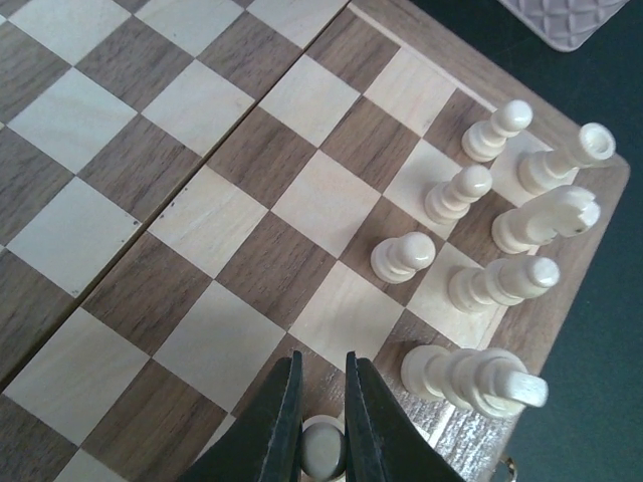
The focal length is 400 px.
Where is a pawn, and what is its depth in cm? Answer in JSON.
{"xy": [485, 138], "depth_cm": 15.0}
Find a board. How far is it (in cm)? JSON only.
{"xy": [239, 186], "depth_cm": 13.9}
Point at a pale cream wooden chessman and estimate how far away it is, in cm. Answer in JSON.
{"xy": [544, 170], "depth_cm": 15.1}
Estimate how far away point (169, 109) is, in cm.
14.2
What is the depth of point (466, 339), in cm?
14.1
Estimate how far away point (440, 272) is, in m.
0.14
